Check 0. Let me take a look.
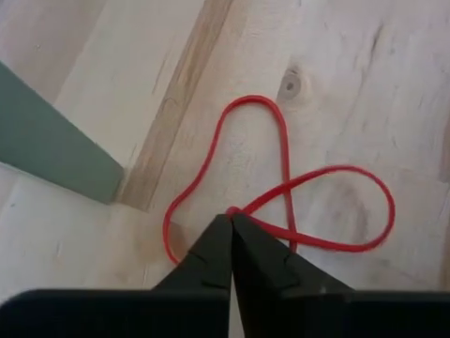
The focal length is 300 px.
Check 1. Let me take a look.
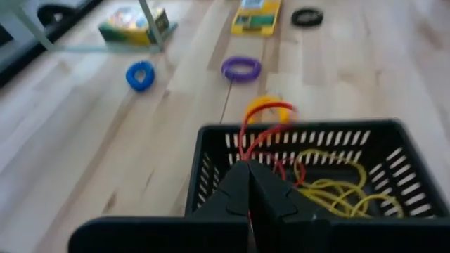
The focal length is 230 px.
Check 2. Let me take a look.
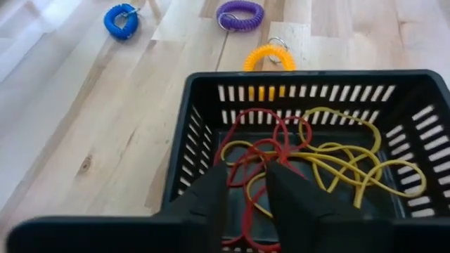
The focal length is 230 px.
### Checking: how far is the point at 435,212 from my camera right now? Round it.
0.13 metres

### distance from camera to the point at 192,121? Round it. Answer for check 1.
0.27 metres

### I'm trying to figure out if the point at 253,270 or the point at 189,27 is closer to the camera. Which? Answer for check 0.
the point at 253,270

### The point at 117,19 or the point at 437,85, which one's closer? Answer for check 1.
the point at 437,85

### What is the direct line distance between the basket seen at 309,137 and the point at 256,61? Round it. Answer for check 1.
0.17 metres

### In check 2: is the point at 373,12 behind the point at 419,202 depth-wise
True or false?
true

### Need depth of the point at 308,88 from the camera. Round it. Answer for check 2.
0.15 metres

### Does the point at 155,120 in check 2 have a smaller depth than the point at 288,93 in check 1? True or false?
true

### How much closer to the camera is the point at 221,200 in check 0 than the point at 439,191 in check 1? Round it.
0.02 metres

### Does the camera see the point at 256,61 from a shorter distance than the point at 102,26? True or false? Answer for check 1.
true

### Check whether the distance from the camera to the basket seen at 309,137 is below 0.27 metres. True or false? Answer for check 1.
true

